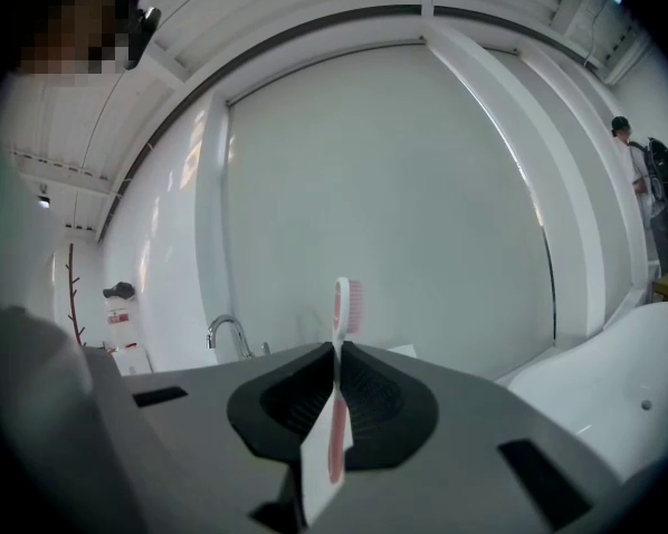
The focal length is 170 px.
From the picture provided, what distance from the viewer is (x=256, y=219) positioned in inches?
29.53

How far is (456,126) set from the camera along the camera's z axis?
0.548m

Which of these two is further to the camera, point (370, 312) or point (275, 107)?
point (275, 107)

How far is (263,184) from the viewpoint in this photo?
75.1cm

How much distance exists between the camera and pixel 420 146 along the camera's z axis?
1.942ft

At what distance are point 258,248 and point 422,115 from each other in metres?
1.028

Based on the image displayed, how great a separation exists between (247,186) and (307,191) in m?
0.357

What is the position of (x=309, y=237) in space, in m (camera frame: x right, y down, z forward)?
(-0.100, -0.122, 0.686)

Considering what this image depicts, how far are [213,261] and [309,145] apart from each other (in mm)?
730

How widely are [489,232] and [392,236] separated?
42.1 centimetres

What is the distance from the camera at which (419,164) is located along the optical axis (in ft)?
1.948

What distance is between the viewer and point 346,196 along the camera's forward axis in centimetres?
65.8

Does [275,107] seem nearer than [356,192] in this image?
No

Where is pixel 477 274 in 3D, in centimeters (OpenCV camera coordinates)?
(56.4, 3.4, 53.9)

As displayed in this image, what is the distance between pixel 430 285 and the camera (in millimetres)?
582

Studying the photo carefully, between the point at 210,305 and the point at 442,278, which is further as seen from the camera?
the point at 210,305

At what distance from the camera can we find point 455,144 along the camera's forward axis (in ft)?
1.817
